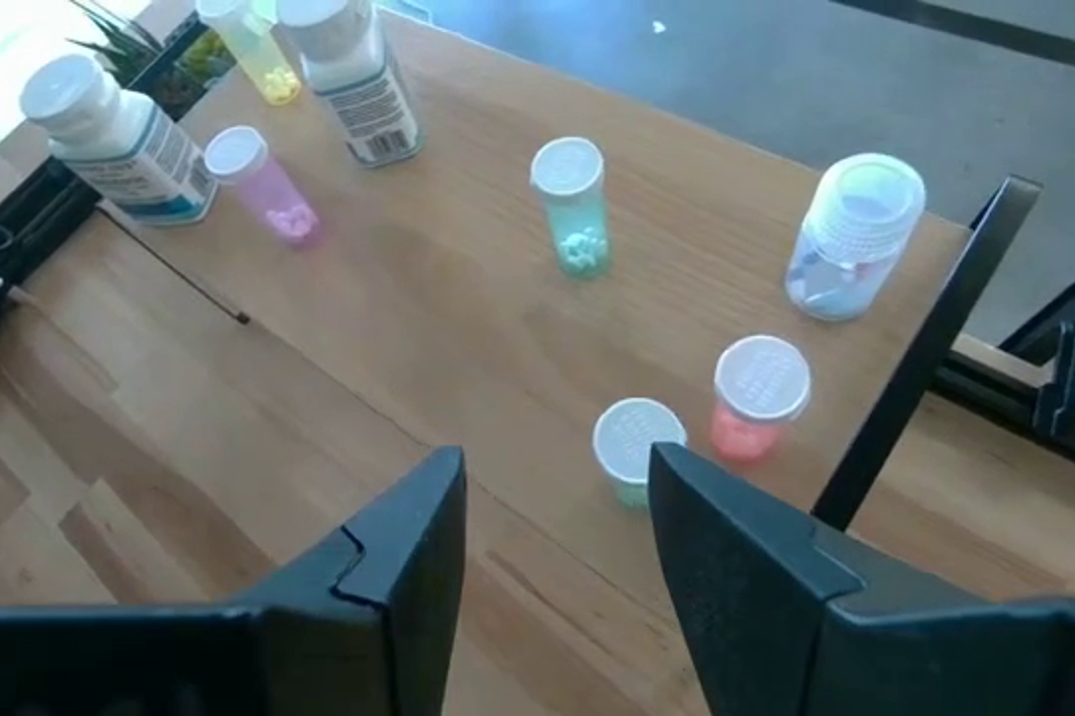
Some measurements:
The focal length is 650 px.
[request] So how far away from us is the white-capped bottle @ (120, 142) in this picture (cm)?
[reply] About 29.7 centimeters.
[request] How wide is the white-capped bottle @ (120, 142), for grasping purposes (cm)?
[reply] My estimate is 5.1 centimeters.
